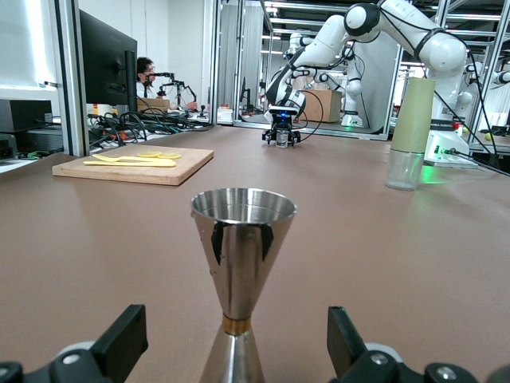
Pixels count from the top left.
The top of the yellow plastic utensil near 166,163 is 1 inch above the table.
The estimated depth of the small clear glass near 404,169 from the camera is 26 inches.
